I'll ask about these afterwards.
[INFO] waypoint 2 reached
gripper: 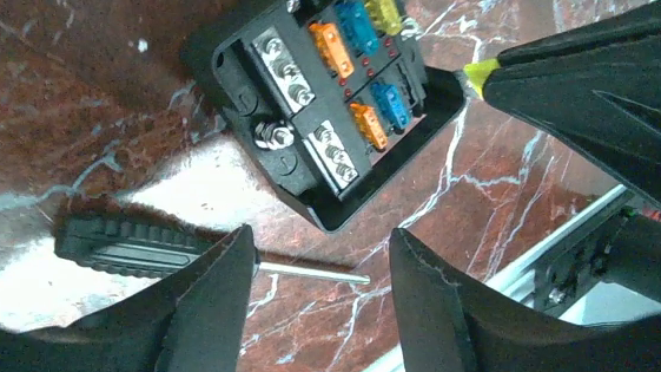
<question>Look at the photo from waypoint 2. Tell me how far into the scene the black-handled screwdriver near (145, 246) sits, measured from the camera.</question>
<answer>15.6 cm</answer>
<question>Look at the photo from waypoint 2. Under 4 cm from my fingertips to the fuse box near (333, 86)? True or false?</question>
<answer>false</answer>
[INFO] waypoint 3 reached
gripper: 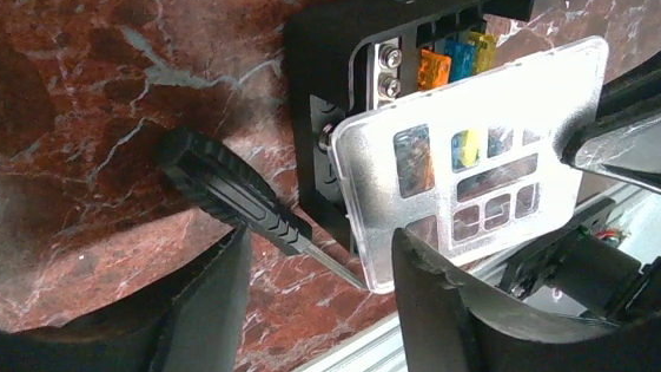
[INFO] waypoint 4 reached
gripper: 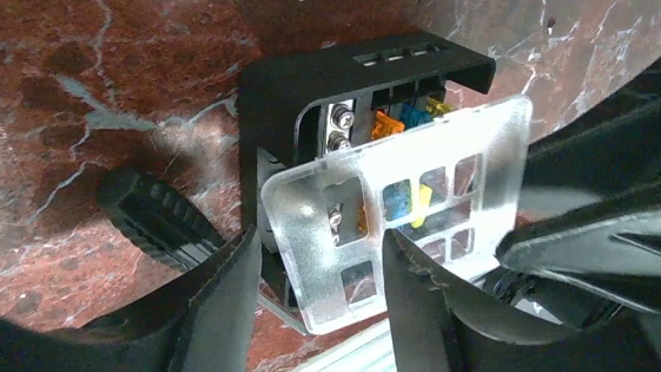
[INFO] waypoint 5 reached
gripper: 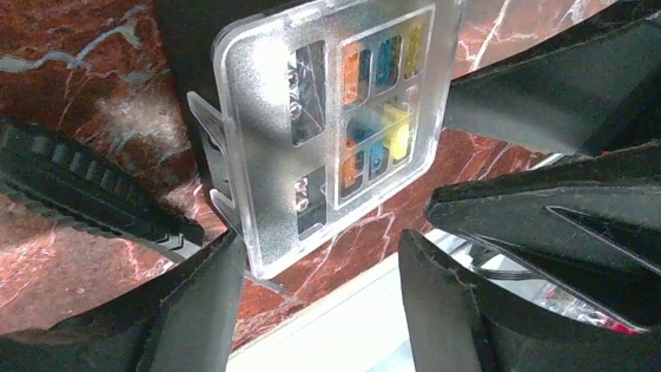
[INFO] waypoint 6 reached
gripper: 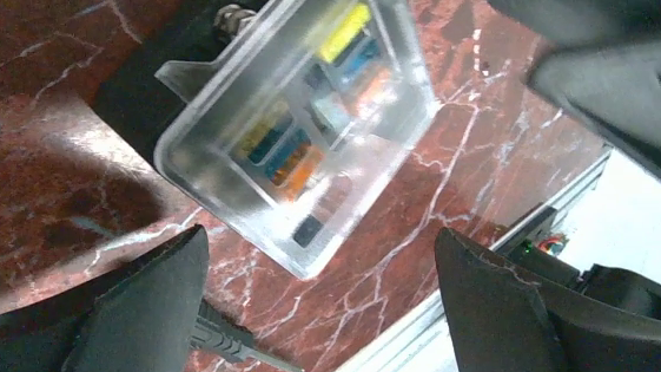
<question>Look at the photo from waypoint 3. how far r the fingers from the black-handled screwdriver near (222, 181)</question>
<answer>3.2 cm</answer>
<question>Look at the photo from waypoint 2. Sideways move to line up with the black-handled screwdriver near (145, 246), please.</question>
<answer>left: 5.4 cm</answer>
